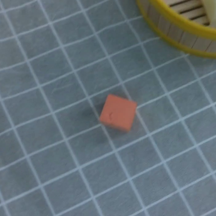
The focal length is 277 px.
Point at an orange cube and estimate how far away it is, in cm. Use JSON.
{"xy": [118, 112], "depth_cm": 32.9}
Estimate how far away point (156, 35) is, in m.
0.39
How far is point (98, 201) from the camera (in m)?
0.34
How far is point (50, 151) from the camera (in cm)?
34.5
